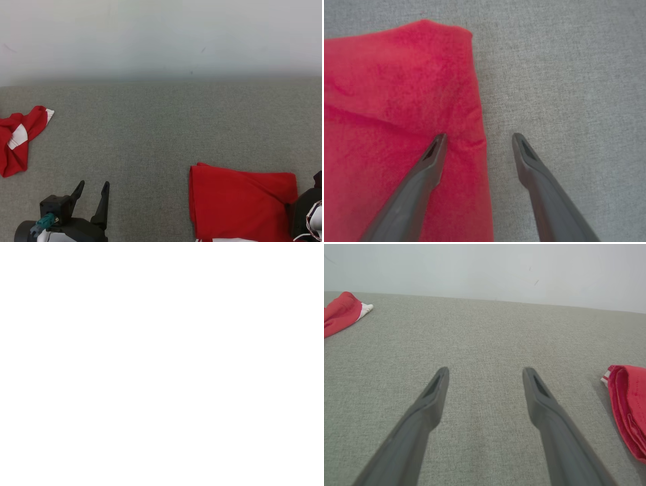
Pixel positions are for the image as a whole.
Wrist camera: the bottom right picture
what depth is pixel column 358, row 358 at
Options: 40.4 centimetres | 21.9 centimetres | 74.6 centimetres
21.9 centimetres
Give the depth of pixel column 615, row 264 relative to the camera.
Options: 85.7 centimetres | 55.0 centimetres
55.0 centimetres
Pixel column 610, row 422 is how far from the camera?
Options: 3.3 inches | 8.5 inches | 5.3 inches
8.5 inches
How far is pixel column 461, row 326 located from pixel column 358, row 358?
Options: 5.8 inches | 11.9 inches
5.8 inches
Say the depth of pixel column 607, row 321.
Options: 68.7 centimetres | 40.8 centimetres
40.8 centimetres
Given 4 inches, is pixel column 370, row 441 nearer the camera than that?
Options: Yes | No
No
